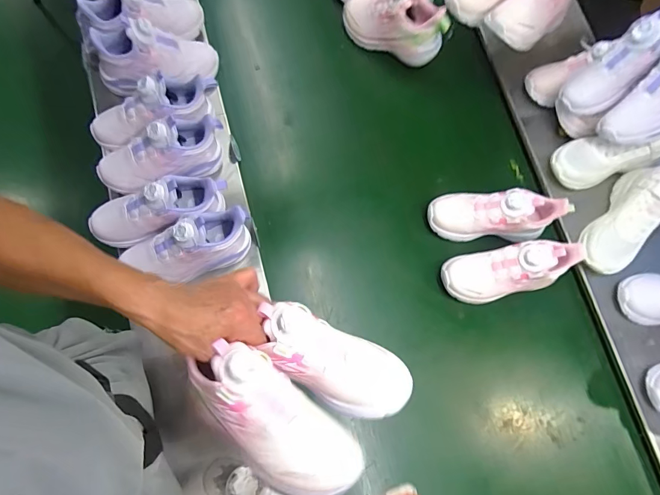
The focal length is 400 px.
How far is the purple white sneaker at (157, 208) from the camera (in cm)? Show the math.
Edge pixels: (91, 235), (224, 182)
Physical size across the line of sight ≈ 23.8 cm
Size in the image = sqrt((224 - 91)^2 + (235 - 182)^2) = 143 px
Depth = focal length * physical size / size in the image = 400 * 23.8 / 143 = 66.6 cm
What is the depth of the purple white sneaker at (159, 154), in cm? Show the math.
Edge pixels: (97, 166), (221, 140)
Physical size across the line of sight ≈ 21.5 cm
Size in the image = sqrt((221 - 97)^2 + (166 - 140)^2) = 127 px
Depth = focal length * physical size / size in the image = 400 * 21.5 / 127 = 67.7 cm
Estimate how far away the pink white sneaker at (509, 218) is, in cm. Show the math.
Edge pixels: (427, 211), (573, 211)
Physical size across the line of sight ≈ 26.1 cm
Size in the image = 573 - 427 = 146 px
Depth = focal length * physical size / size in the image = 400 * 26.1 / 146 = 71.5 cm
